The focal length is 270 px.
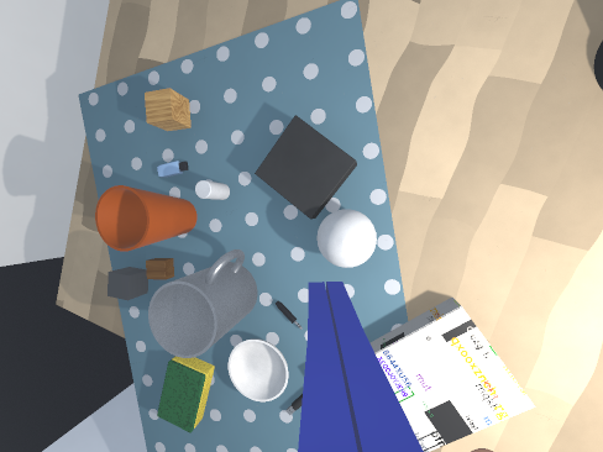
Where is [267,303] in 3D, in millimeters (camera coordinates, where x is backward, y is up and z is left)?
(-374, -107, 47)

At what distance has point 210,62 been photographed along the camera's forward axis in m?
0.372

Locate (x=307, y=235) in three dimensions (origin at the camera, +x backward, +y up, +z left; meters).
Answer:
(-0.355, -0.013, -0.007)

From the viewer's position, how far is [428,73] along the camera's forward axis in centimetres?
31.3

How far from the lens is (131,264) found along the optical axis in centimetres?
42.3

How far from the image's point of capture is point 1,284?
1437mm

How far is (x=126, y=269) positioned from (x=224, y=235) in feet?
0.540

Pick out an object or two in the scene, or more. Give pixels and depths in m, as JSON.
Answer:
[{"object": "book", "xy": [447, 376], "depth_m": 0.296}, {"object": "mug", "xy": [190, 311], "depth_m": 0.352}, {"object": "cup", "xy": [130, 217], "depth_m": 0.344}, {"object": "bowl", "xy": [258, 369], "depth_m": 0.378}, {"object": "plug", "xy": [287, 314], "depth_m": 0.359}, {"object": "box", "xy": [305, 167], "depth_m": 0.316}]

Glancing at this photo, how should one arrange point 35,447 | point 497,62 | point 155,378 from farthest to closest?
point 35,447, point 155,378, point 497,62

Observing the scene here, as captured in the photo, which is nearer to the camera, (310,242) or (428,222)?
(428,222)

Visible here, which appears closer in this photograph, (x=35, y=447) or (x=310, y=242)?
(x=310, y=242)

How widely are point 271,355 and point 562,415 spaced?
1.123 feet

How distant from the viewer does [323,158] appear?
0.310 meters

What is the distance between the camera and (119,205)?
12.86 inches

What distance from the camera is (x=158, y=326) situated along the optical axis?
299 mm

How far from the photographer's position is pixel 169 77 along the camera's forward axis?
1.272ft

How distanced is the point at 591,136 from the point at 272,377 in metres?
0.462

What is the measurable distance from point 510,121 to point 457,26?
0.120 meters
